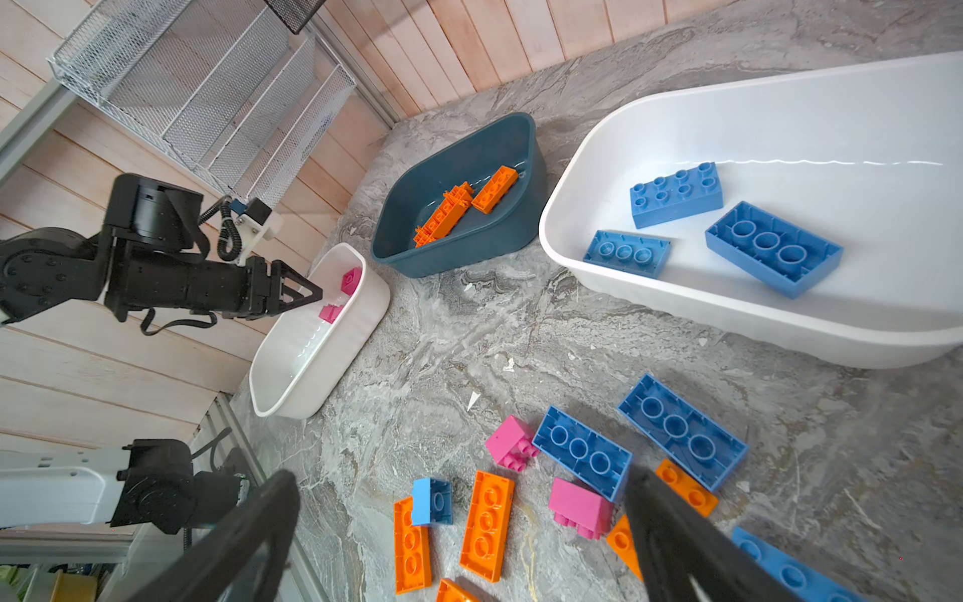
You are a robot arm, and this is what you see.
In the end effector frame, the vertical misalignment between the approach axis and the orange brick located at 483,548 is 7.6 inches down.
Straight-line range from the fingertips to the white tub located at 837,147: 13.0 inches.
Ignoring sideways offset, the stray blue brick located at 693,440 is ahead of the fingertips along the gripper's pointing direction by 3.3 inches.
The left/right gap between the gripper fingers and the stray blue brick located at 693,440 measures 5.8 inches right.
Aligning the TCP with the orange brick located at 483,548 requires a shift to the right.
